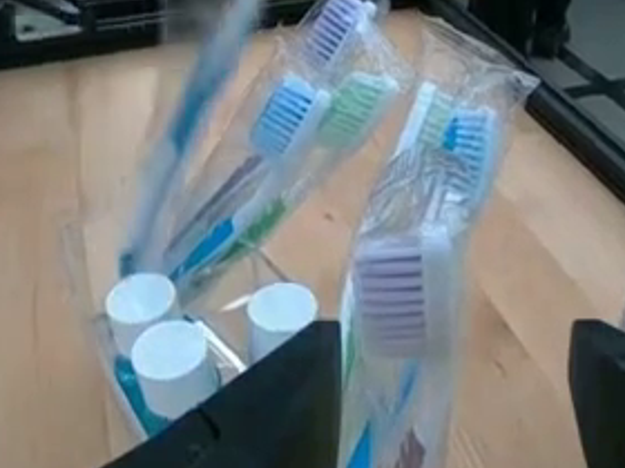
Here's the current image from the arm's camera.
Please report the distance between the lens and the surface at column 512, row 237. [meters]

It's roughly 0.395 meters from the lens.

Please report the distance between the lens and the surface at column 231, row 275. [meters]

It's roughly 0.379 meters from the lens.

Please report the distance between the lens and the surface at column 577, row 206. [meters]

It's roughly 0.412 meters from the lens.

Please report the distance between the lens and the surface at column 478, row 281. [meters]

It's roughly 0.369 meters from the lens.

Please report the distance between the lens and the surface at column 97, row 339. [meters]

It's roughly 0.354 meters from the lens.

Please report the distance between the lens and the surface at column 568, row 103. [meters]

It's roughly 0.471 meters from the lens.

